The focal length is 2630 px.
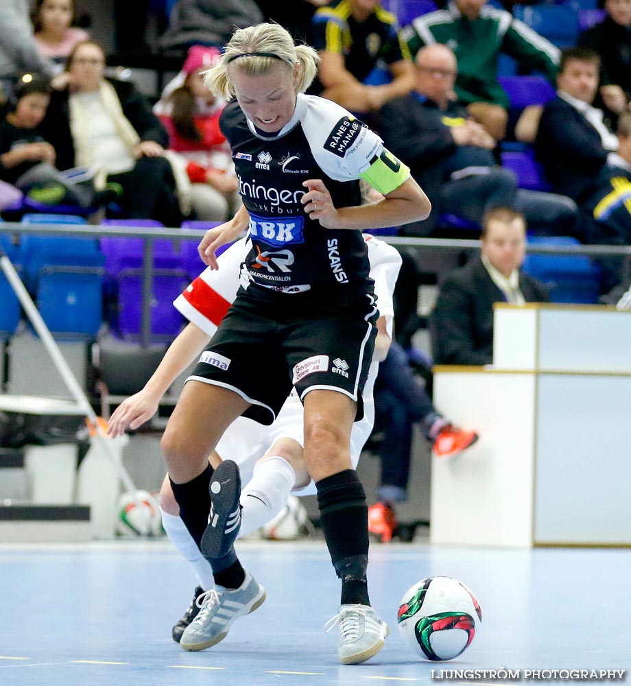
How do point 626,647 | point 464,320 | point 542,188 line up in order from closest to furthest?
1. point 626,647
2. point 464,320
3. point 542,188

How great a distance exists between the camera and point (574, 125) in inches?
786

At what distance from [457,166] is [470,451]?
11.6 ft

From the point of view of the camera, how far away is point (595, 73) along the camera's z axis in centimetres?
2073

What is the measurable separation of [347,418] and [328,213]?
558 millimetres

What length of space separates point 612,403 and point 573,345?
17.7 inches

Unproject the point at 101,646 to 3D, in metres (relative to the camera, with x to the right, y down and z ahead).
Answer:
(-0.56, 0.80, 6.90)

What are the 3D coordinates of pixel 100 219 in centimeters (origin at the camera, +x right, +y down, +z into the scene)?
(-139, -80, 1694)

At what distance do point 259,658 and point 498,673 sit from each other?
3.42 ft

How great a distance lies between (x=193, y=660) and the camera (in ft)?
21.6

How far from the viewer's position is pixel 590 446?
1533cm

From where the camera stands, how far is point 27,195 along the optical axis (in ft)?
53.8

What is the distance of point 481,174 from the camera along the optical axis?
58.1ft

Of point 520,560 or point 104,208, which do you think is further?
point 104,208

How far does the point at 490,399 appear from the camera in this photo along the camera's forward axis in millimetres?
15211

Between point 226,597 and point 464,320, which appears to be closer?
point 226,597

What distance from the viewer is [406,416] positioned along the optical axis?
15375 mm

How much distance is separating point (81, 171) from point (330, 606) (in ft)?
26.2

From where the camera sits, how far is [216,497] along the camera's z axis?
257 inches

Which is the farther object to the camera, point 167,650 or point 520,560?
point 520,560

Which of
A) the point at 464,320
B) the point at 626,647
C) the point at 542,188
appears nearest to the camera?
the point at 626,647

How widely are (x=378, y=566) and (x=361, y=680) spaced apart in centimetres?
626

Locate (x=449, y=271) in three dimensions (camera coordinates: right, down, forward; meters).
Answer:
(0.82, -0.44, 16.05)
